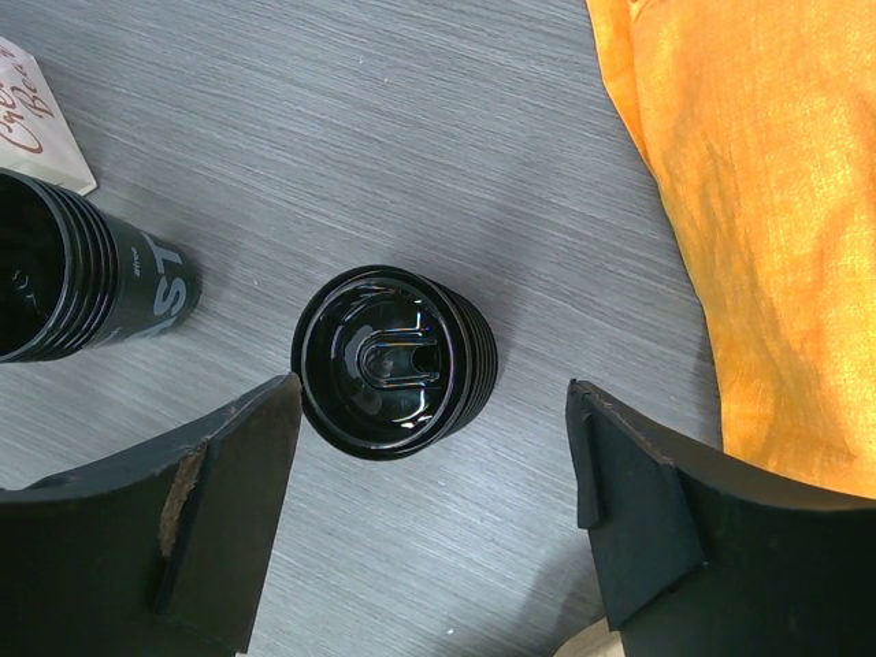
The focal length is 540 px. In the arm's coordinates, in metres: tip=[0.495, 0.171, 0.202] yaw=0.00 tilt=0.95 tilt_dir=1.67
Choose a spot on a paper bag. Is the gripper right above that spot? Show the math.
Paper bag: at (37, 144)
Where the gripper would land: (461, 383)
Offset right in the picture ≈ -0.268 m
Offset up in the picture ≈ 0.143 m
Picture right, in the arm's axes = (cos(yaw), sin(yaw)) = (cos(0.00), sin(0.00)) = (1.000, 0.000)
Picture up, in the arm's axes = (-sin(yaw), cos(yaw)) = (0.000, 1.000)
Move = offset right × picture right + offset up × picture up = -0.268 × (1.000, 0.000) + 0.143 × (0.000, 1.000) = (-0.268, 0.143) m
Target = tip + move = (0.495, 0.171) + (-0.268, 0.143) = (0.227, 0.314) m
Distance to move = √((-0.268)² + 0.143²) = 0.304 m
Lined up (within 0.02 m)? 0.304 ≥ 0.02, so no
